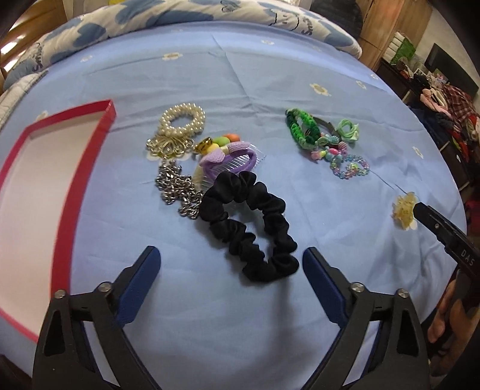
the black scrunchie at (229, 187) physical width: 0.06 m
the black scrunchie at (229, 187) observed depth: 0.14 m
